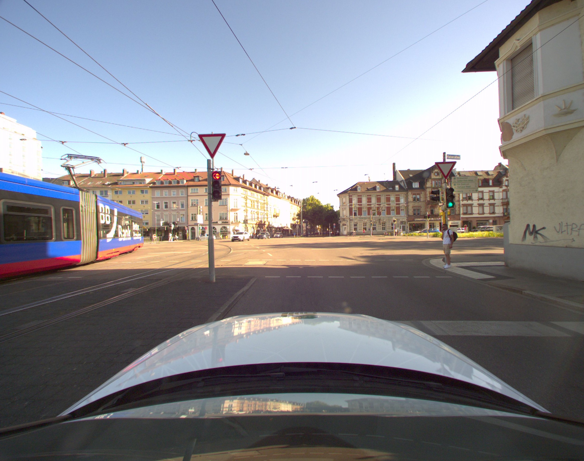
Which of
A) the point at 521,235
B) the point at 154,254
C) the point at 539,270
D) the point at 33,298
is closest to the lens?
the point at 33,298

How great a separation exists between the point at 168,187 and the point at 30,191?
58.0m

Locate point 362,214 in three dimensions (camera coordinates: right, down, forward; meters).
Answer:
(17.55, -3.75, 57.39)

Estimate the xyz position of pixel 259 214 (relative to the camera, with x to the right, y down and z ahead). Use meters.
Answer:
(-11.72, -4.80, 70.63)

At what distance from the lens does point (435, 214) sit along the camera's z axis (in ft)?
182

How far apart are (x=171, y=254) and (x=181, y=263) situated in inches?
228

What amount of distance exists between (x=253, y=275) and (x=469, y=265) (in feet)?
26.7

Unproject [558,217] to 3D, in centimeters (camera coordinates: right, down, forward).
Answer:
(738, -32, 615)

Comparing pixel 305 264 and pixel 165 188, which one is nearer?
pixel 305 264

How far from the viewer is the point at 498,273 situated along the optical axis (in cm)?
686

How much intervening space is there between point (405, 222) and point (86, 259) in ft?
201

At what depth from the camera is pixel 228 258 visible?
1142cm

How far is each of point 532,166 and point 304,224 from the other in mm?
58775

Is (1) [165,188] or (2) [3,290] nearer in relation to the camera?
(2) [3,290]

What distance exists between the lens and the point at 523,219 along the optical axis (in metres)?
7.07

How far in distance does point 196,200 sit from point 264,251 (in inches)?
1991

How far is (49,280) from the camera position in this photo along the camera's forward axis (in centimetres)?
684

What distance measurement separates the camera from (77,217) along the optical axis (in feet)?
29.1

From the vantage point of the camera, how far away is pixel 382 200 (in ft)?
189

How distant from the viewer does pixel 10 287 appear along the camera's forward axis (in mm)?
6140

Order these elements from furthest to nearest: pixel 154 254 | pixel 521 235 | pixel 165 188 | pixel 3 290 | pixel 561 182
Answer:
pixel 165 188, pixel 154 254, pixel 521 235, pixel 561 182, pixel 3 290

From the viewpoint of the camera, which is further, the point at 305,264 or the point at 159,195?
the point at 159,195

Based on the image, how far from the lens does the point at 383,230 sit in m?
57.2
